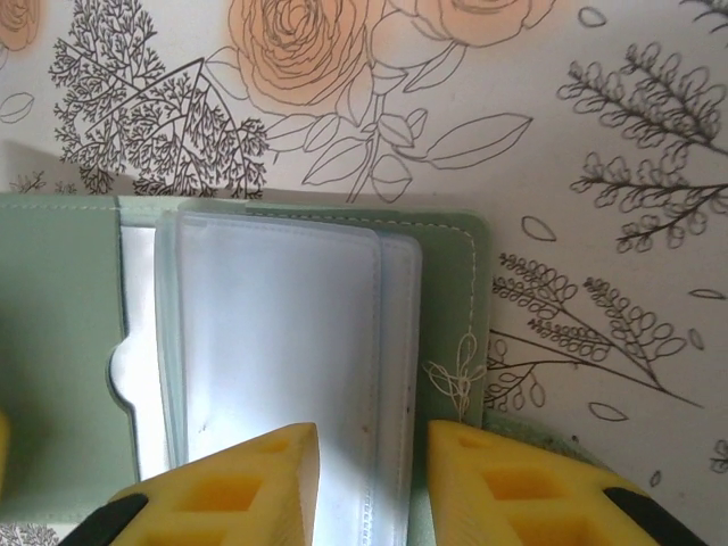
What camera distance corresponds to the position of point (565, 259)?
0.082 meters

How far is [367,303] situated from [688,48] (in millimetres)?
71

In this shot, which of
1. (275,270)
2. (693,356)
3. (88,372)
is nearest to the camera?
(693,356)

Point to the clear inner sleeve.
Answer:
(284,330)

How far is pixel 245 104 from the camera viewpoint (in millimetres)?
107

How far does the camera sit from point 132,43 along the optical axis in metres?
0.119

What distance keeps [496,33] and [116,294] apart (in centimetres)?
11.7

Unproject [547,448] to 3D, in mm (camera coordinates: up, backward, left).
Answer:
(-36, -89, -36)

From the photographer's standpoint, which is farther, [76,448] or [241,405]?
[76,448]

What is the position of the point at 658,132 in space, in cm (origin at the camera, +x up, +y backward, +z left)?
(2.3, -7.3, -4.9)

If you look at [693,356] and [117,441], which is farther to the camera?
[117,441]

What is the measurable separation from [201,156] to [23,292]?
0.228 feet

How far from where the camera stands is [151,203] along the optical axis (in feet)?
0.392

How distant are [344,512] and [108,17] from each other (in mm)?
144

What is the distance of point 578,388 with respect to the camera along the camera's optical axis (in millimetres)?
85

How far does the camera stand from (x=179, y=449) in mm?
127

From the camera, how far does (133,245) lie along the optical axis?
12.2 centimetres

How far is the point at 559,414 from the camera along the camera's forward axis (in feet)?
0.285
